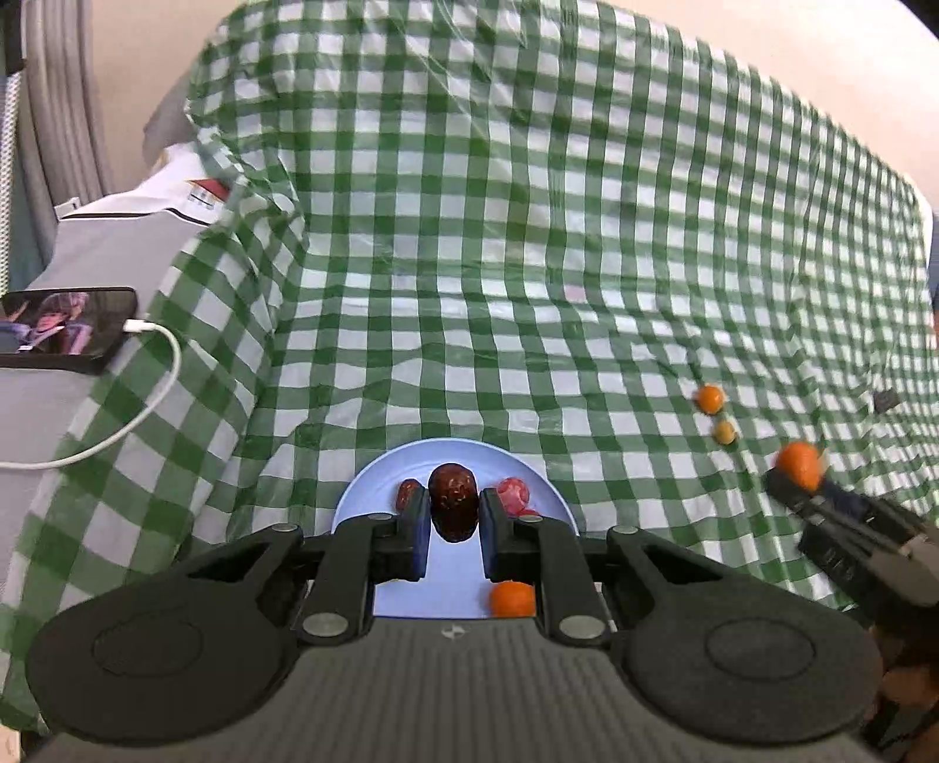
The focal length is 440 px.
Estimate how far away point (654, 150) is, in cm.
54.5
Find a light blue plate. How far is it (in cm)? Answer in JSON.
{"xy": [375, 487], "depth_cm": 35.3}
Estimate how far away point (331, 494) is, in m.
0.35
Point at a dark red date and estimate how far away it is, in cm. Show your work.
Position in the image: (452, 502)
Opposite edges: (450, 463), (458, 542)
Apparent size = √((458 − 450)² + (542 − 463)²) = 79 px
True size ≈ 2.7 cm
Distance from the camera = focal length × true size / apparent size = 440 × 2.7 / 79 = 15.0 cm
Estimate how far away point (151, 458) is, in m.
0.24
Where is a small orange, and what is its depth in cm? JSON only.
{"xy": [513, 599], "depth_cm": 29.2}
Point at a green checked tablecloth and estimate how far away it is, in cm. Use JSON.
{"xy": [528, 235], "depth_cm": 58.3}
